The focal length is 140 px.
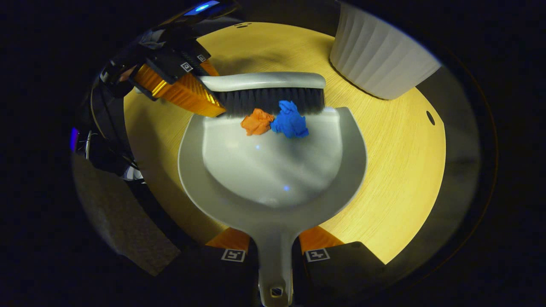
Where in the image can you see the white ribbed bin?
(378,59)

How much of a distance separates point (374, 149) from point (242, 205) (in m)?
0.219

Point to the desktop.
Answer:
[397,178]

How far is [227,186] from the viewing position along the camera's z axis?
0.157 metres

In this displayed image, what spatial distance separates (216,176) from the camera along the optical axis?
161mm

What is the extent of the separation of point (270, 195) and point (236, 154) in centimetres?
7.0

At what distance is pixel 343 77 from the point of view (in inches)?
8.50

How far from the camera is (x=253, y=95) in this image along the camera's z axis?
0.484ft

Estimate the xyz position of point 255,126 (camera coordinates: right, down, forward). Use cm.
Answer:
(-2.3, -4.3, 16.3)

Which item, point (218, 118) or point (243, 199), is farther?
point (218, 118)

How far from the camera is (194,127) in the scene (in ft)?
0.528

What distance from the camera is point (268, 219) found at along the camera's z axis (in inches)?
4.82

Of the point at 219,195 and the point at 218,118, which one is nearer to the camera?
the point at 219,195

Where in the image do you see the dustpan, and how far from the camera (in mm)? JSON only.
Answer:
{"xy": [273, 171], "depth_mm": 162}

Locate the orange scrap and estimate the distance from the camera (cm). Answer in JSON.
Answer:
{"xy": [256, 122], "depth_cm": 16.3}

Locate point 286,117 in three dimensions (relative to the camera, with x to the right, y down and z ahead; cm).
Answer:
(1.6, -5.4, 15.7)

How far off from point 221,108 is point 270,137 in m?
0.076

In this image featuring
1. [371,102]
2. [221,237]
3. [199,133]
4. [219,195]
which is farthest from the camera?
[371,102]

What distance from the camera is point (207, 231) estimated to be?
0.163 metres

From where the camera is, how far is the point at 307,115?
0.171m

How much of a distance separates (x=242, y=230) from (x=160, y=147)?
232 mm
